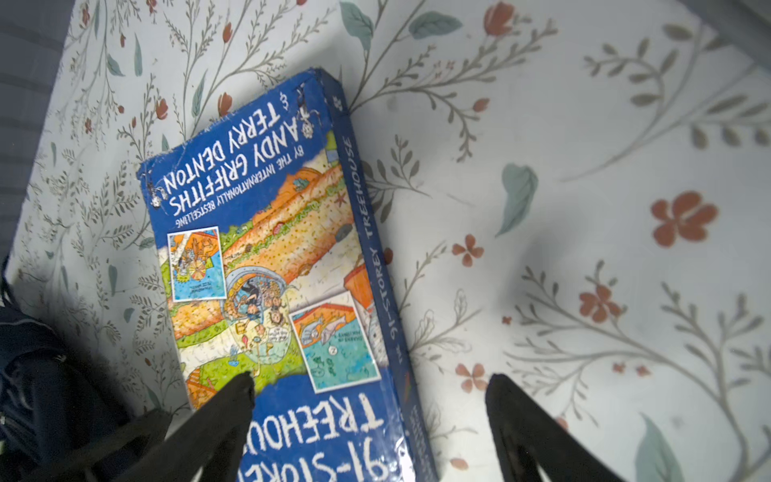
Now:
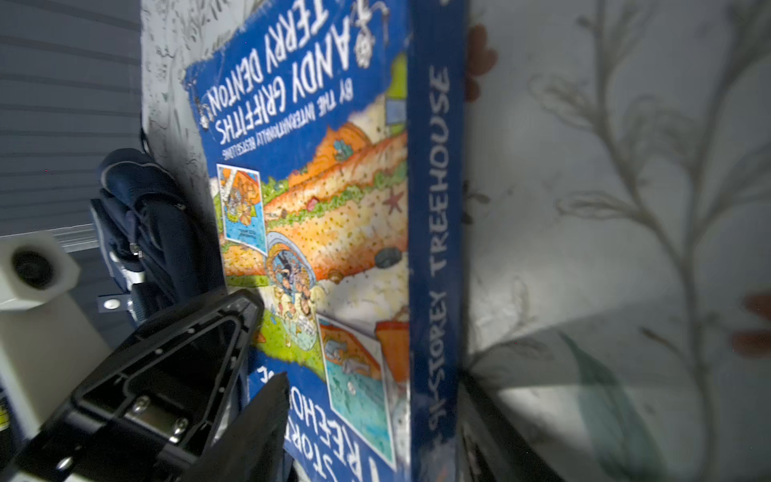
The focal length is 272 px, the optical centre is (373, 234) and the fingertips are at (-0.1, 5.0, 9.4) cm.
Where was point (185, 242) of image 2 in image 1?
[60, 396]
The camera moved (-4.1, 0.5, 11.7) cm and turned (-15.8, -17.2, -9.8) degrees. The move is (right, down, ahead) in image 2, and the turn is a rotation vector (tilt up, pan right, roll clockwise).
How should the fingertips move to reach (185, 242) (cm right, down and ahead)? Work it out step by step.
In image 1: (60, 396)
Lens distortion: small, but non-square pixels can throw off triangulation
Estimated depth ≈ 25.4 cm
Right of the camera = (x - centre x) * depth / focal length = (185 - 373) * 25.4 / 272 = -17.6 cm
Down from the camera = (y - centre y) * depth / focal length = (242 - 234) * 25.4 / 272 = 0.7 cm
Offset = (right, down, depth) - fingertips = (-17.6, 0.7, 25.4) - (-0.1, 5.0, 9.4) = (-17.5, -4.3, 16.0) cm
Between the fingers? no
